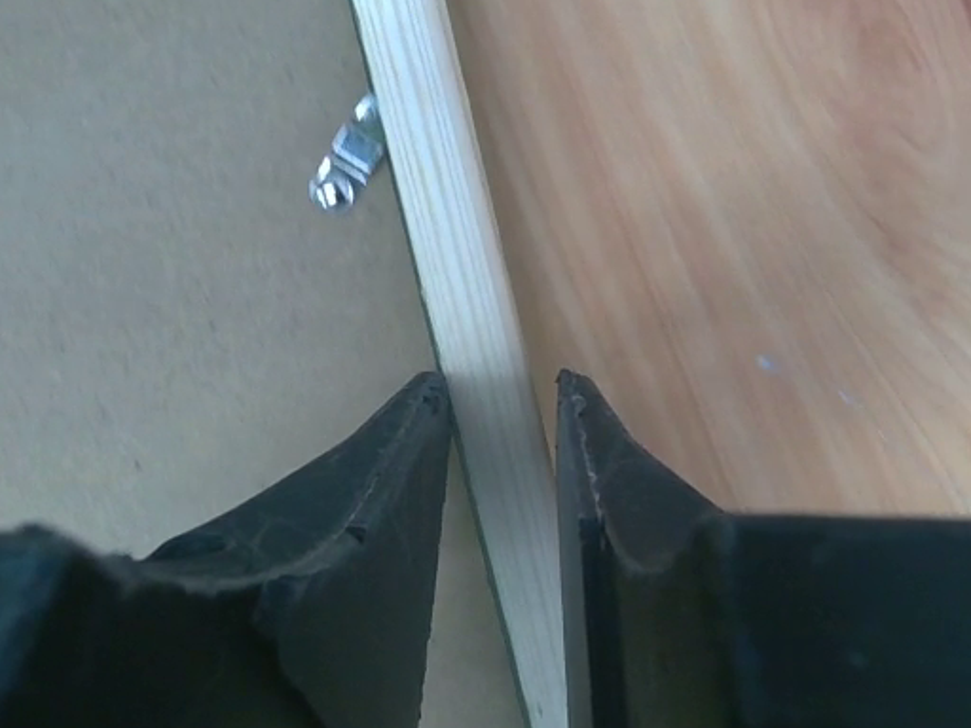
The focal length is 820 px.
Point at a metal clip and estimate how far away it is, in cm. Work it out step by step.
Location: (353, 160)
Edges: (316, 205), (379, 120)
Apparent size = sqrt((379 - 316)^2 + (205 - 120)^2) = 106 px
Actual size ≈ 1.9 cm
Depth = focal length * actual size / apparent size = 820 * 1.9 / 106 = 14.7 cm
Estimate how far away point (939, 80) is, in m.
0.159
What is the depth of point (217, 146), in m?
0.146
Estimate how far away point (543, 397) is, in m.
0.162
